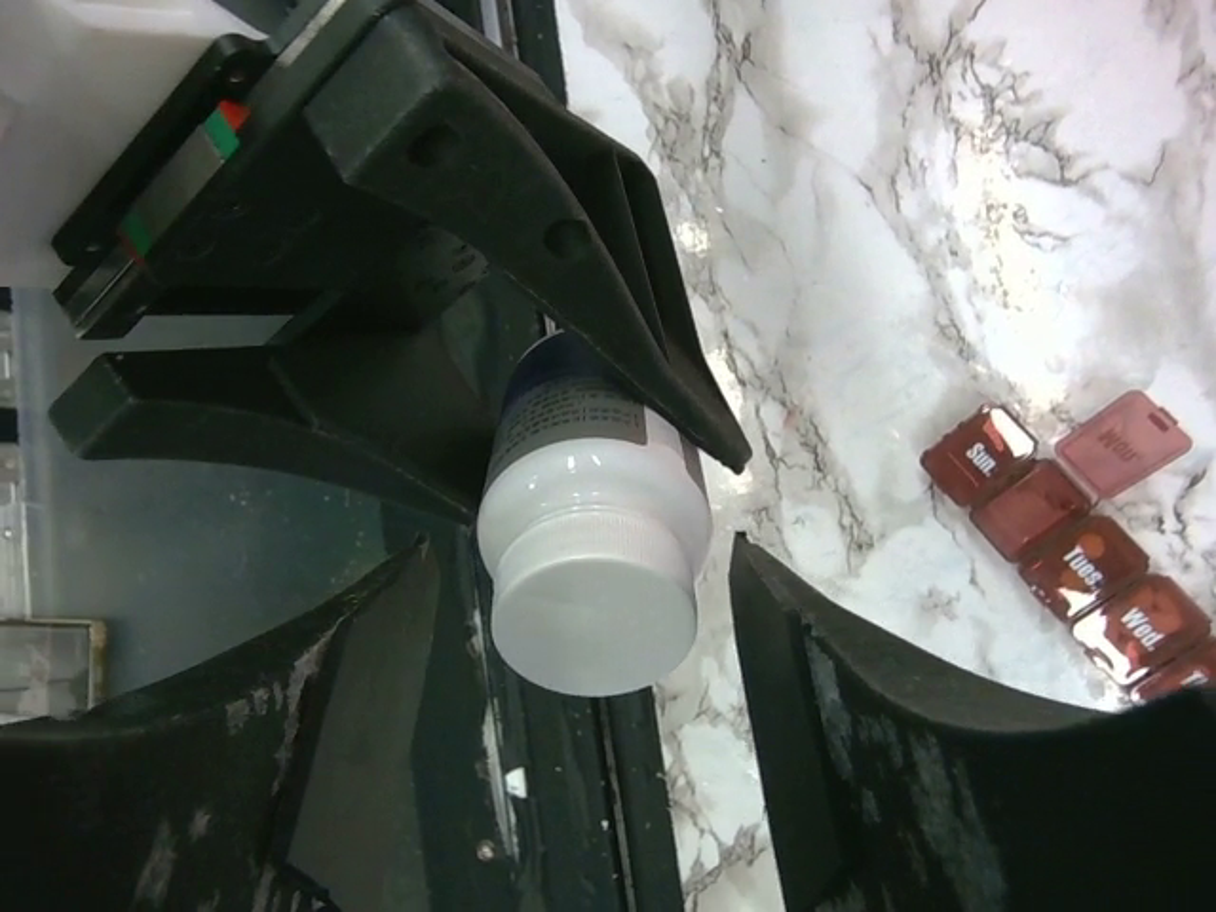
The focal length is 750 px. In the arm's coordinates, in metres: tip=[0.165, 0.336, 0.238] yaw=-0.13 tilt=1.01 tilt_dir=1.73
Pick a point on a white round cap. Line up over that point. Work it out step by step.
White round cap: at (593, 588)
Going straight down, the gripper lands at: (582, 558)
Gap right in the image: about 0.010 m
Gap up in the image: about -0.004 m
Image right, in the arm's axes = (cos(yaw), sin(yaw)) = (cos(-0.13), sin(-0.13)) = (0.992, -0.130)
Image up, in the arm's axes = (-sin(yaw), cos(yaw)) = (0.130, 0.992)
Move = gap right * image right + gap up * image up = 0.010 * (0.992, -0.130) + (-0.004) * (0.130, 0.992) = (0.009, -0.005) m
New position = tip + move = (0.165, 0.336) + (0.009, -0.005) = (0.174, 0.331) m
Length of the move = sqrt(0.009^2 + (-0.005)^2) = 0.010 m
Already lined up (within 0.02 m)? 0.010 < 0.02, so yes
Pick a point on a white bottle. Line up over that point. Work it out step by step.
White bottle: at (593, 521)
Going straight down, the gripper lands at: (582, 558)
Gap right in the image: about 0.008 m
Gap up in the image: about 0.007 m
Image right, in the arm's axes = (cos(yaw), sin(yaw)) = (cos(-0.13), sin(-0.13)) = (0.992, -0.130)
Image up, in the arm's axes = (-sin(yaw), cos(yaw)) = (0.130, 0.992)
Move = gap right * image right + gap up * image up = 0.008 * (0.992, -0.130) + 0.007 * (0.130, 0.992) = (0.009, 0.006) m
New position = tip + move = (0.165, 0.336) + (0.009, 0.006) = (0.174, 0.342) m
Length of the move = sqrt(0.009^2 + 0.006^2) = 0.011 m
Already lined up (within 0.02 m)? 0.011 < 0.02, so yes
